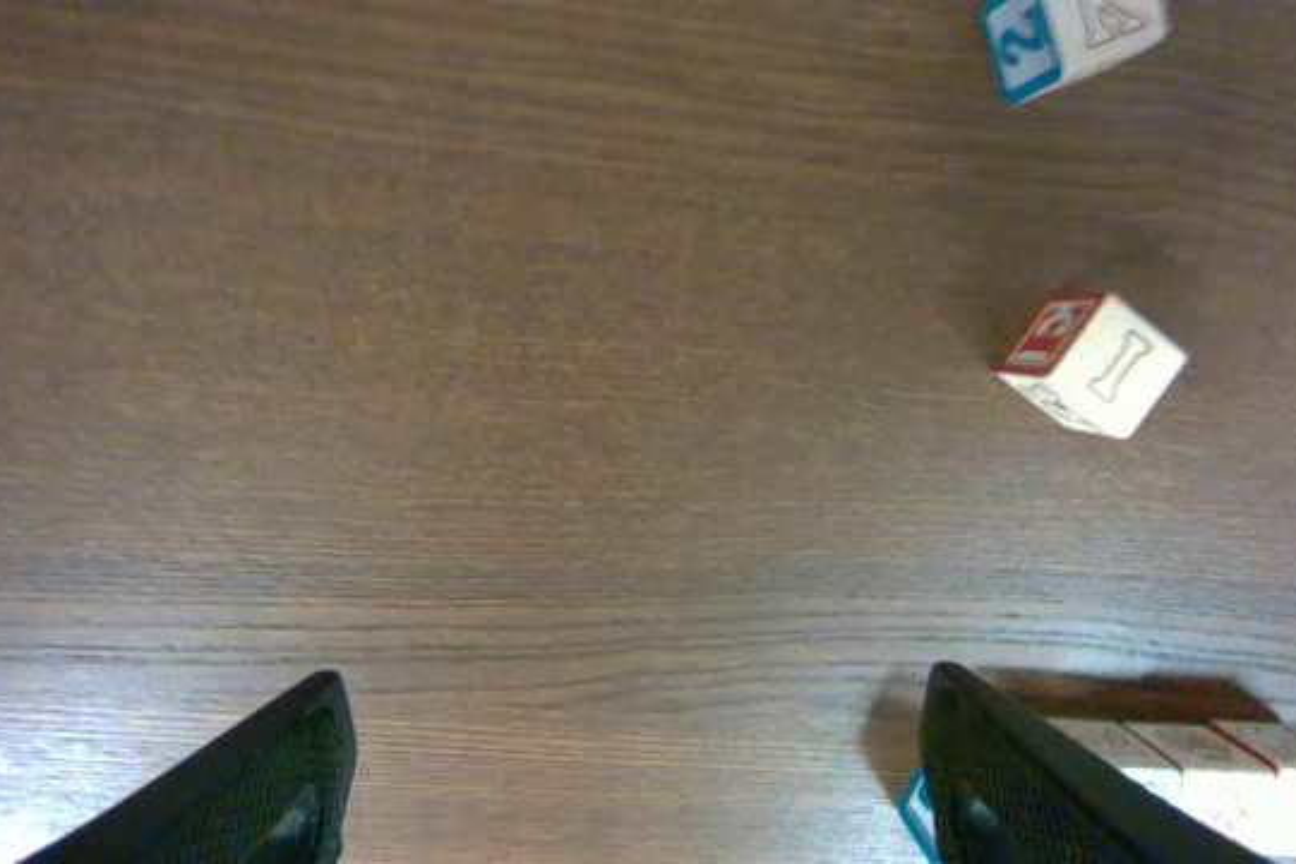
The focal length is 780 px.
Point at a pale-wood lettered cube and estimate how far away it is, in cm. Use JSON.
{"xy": [1090, 363], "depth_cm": 21.7}
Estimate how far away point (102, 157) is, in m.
0.22
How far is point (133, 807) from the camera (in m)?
0.06
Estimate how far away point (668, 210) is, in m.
0.23
